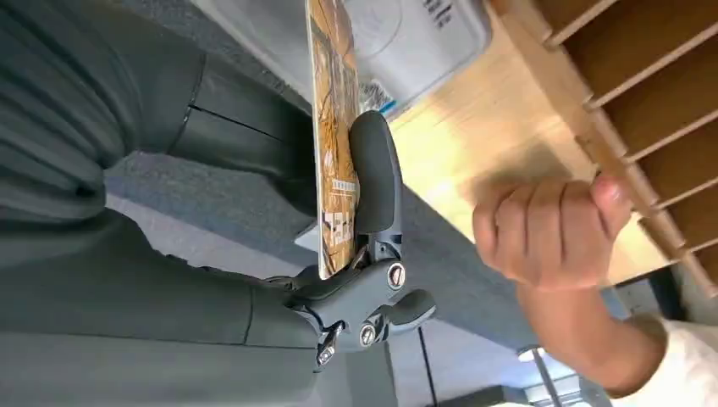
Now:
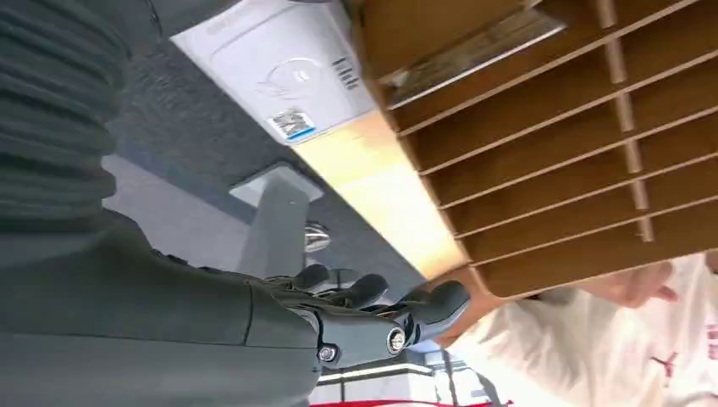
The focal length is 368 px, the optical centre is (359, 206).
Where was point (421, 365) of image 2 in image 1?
[523, 403]
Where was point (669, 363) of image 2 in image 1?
out of view
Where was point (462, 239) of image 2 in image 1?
[661, 210]
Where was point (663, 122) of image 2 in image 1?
out of view
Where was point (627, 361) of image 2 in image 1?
out of view
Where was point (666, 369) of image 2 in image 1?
out of view
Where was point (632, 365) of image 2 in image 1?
out of view
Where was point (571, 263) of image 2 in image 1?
out of view
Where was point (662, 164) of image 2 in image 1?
out of view
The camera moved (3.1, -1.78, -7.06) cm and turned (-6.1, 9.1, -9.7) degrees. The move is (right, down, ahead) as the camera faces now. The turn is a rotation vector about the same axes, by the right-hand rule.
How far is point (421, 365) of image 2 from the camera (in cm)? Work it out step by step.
In image 1: (523, 403)
Lens distortion: small
Corrected for the turn = (523, 403) rotated by (6.1, -9.1, 9.7) degrees = (423, 365)
Disparity in x = 423 - 421 = 2 px, too small to triangulate
Depth by eye ≈ 540.7 cm
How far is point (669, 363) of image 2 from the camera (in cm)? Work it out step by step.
In image 1: out of view, so can't triangulate
Depth by eye ≈ 64.6 cm
